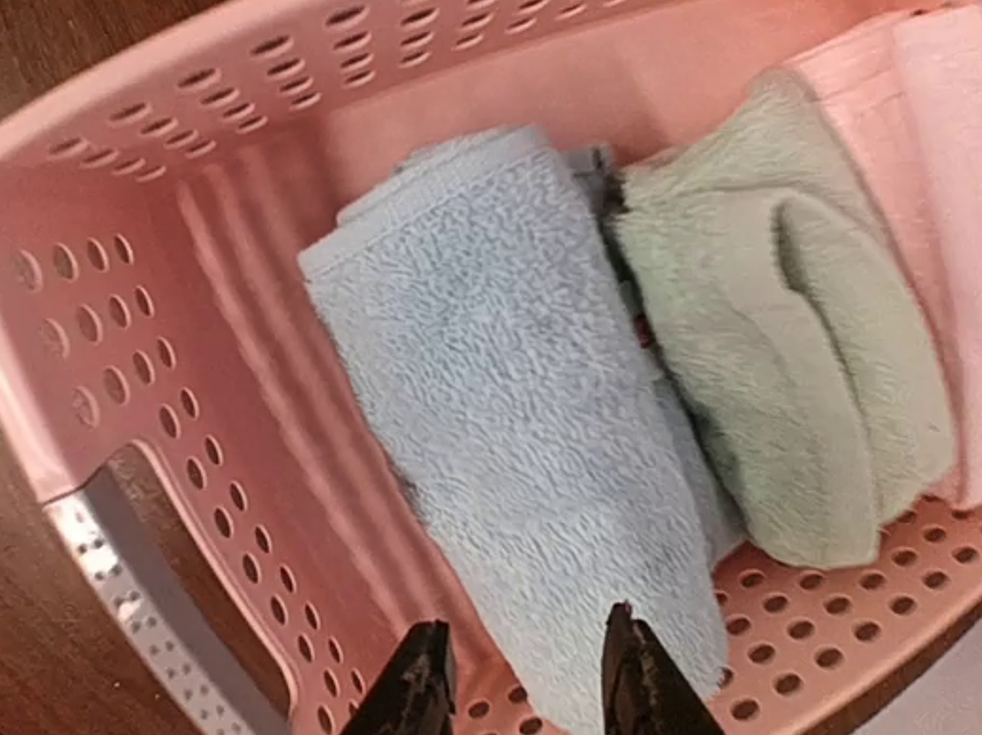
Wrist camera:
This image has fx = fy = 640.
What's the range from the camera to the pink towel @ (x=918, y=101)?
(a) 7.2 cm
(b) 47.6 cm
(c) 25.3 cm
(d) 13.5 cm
d
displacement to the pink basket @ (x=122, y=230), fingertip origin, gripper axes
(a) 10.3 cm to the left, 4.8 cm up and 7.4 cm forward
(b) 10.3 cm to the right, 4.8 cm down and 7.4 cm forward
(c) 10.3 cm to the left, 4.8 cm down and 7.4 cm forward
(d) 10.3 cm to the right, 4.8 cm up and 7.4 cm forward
a
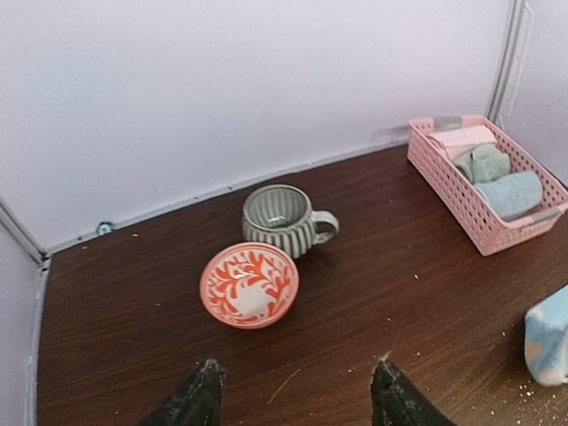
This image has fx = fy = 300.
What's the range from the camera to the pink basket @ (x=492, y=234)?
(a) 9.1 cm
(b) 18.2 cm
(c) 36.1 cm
c
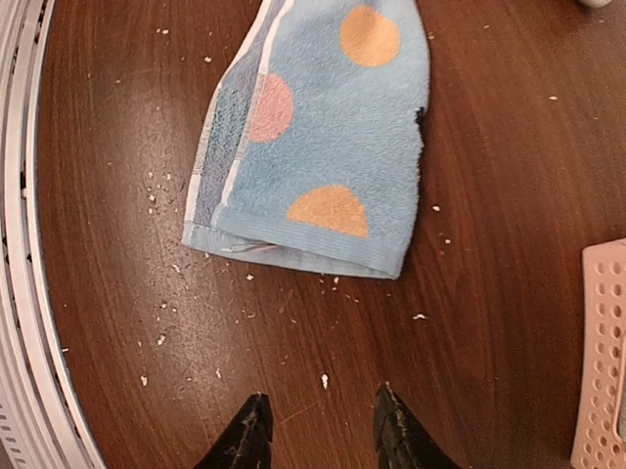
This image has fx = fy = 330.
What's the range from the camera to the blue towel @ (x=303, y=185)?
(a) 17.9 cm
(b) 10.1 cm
a
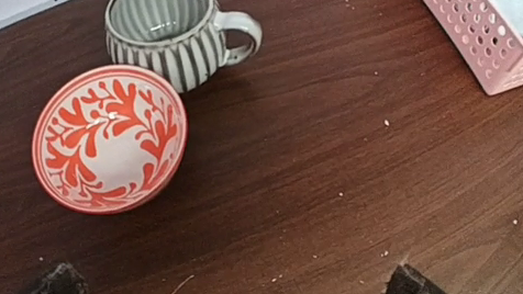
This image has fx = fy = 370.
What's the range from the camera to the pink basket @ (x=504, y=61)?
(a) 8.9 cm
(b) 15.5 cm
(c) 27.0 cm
c
